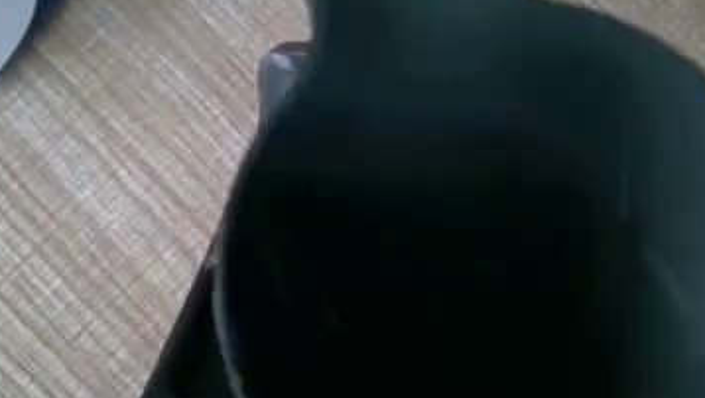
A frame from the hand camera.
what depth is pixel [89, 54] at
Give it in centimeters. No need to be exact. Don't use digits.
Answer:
seventeen centimetres
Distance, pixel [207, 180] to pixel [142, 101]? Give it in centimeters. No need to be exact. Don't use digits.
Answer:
three centimetres
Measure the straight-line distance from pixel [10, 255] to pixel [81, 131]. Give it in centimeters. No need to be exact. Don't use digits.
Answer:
four centimetres
